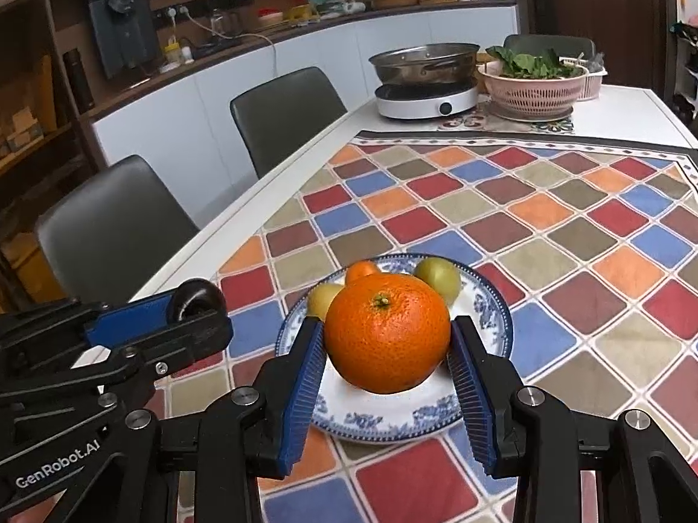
width across the orange at (386, 326)	3.9 cm
deeper object, the orange at (386, 326) vs the blue-and-white plate at (345, 411)	The blue-and-white plate
distance camera to the steel pot at (442, 62)	69.4 cm
